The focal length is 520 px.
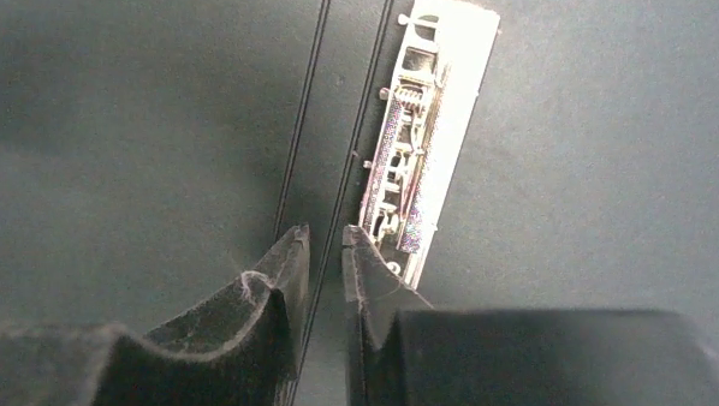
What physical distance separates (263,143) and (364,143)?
3.5cm

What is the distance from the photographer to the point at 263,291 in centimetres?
9.4

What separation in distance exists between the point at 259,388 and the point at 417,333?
0.050m

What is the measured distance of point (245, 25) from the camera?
16.7 centimetres

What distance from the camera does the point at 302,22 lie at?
0.546ft

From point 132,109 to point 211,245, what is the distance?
55mm

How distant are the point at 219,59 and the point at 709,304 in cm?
20.0

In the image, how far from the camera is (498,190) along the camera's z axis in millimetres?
185

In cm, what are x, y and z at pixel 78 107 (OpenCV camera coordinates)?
(-9.6, -3.3, 17.5)

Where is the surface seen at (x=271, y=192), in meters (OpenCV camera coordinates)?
(-0.031, -0.004, 0.184)

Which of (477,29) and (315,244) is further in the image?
(315,244)

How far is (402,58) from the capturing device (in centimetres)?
16.4

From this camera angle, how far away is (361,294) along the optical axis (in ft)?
0.305

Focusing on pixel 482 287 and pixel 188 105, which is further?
pixel 482 287

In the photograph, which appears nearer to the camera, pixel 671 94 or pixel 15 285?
pixel 671 94

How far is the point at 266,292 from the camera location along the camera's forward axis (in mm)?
93

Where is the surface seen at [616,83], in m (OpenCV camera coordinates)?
(0.086, -0.040, 0.173)

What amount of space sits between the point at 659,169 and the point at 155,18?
0.179 m

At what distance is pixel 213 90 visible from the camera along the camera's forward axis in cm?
17.3

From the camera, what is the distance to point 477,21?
0.165m

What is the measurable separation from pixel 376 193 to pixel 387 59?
0.046 m
